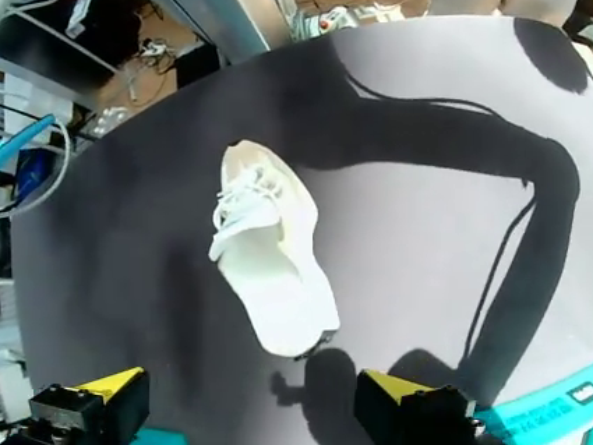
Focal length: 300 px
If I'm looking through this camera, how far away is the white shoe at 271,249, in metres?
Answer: The depth is 0.291 m.
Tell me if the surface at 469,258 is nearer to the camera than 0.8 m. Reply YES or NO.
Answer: YES.
